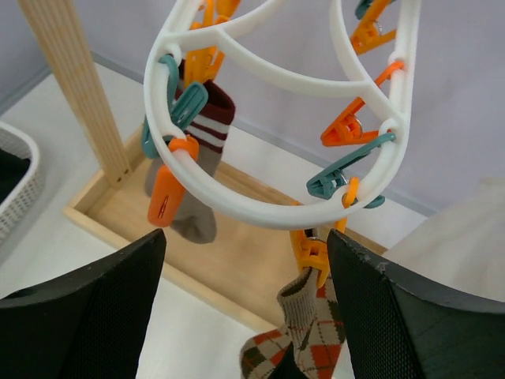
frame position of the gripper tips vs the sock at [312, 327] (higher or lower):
higher
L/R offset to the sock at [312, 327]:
48 mm to the right
